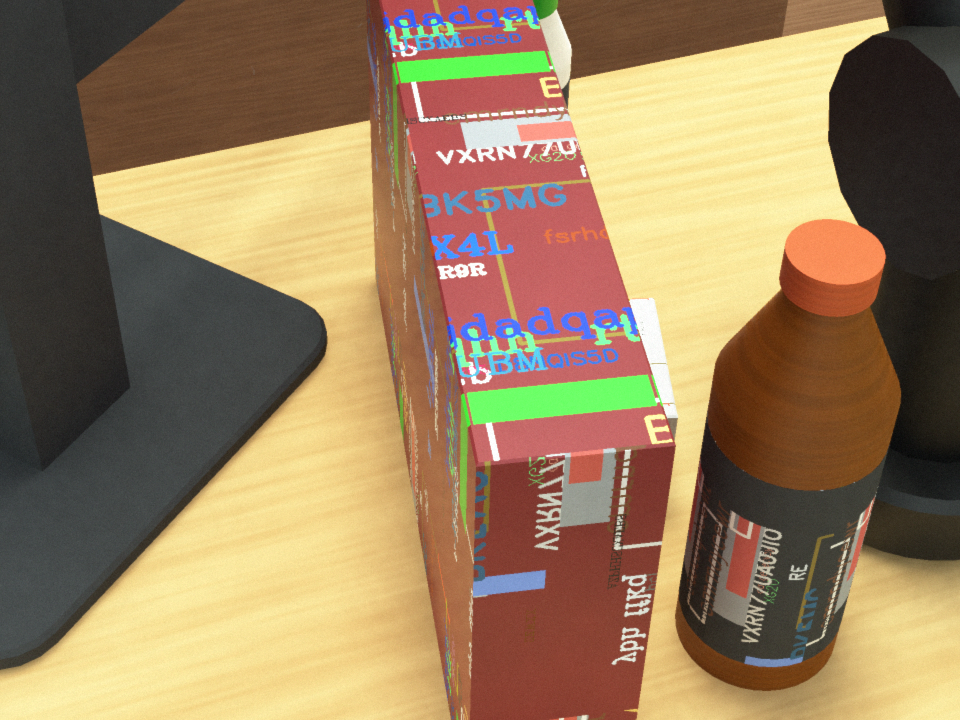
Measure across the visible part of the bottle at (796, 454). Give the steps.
True size: about 5.8 cm
Edge pixels: (703, 439), (882, 469)
Size in the image = sqrt((882 - 703)^2 + (469 - 439)^2) = 181 px
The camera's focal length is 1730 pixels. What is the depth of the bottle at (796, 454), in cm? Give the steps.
Depth = focal length * true size / size in the image = 1730 * 5.8 / 181 = 55.4 cm
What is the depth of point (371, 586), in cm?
65.9
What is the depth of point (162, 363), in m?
0.729
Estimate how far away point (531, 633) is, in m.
0.519
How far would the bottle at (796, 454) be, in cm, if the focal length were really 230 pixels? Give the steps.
Depth = focal length * true size / size in the image = 230 * 5.8 / 181 = 7.4 cm
